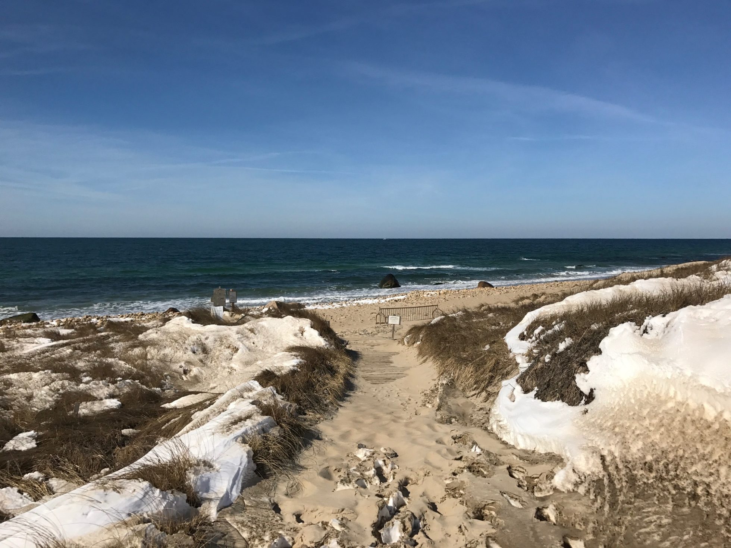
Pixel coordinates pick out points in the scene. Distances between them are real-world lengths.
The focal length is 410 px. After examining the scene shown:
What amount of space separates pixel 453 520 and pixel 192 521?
2106mm

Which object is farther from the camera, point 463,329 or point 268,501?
point 463,329

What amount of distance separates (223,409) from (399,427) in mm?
2381

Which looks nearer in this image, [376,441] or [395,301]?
[376,441]

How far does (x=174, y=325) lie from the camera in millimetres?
10852

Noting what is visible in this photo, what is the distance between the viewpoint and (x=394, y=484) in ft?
13.4

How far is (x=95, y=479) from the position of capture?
401 cm

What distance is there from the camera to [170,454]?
406 centimetres

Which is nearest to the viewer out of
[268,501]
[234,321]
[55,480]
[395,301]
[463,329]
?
[268,501]

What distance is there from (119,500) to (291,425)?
7.21 ft

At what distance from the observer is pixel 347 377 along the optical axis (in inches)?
329

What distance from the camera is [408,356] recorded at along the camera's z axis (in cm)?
1072

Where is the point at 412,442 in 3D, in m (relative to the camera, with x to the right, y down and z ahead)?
(0.59, 2.10, 5.12)

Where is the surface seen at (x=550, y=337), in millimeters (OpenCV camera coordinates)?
(2904, 999, 6445)

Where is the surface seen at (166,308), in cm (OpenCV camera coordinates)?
(-1273, 221, 2630)

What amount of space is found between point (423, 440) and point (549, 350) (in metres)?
2.29

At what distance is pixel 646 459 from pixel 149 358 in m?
9.12

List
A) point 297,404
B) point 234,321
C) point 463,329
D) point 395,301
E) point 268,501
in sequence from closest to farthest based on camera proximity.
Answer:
1. point 268,501
2. point 297,404
3. point 463,329
4. point 234,321
5. point 395,301

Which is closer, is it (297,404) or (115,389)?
(297,404)

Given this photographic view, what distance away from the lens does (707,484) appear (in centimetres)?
307

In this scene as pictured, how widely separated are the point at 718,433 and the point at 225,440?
4.37 metres

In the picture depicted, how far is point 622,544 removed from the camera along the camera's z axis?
2902 mm

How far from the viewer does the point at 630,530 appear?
9.78 feet
